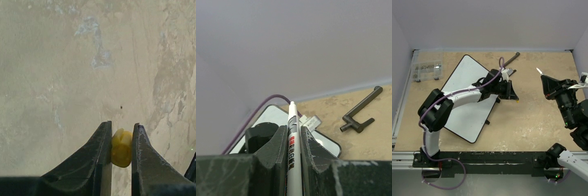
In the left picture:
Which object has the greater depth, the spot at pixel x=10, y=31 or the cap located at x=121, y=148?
spot at pixel x=10, y=31
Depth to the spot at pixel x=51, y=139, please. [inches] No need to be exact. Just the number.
10
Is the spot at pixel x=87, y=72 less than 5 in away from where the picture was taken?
nope
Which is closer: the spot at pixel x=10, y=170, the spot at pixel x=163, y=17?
spot at pixel x=10, y=170
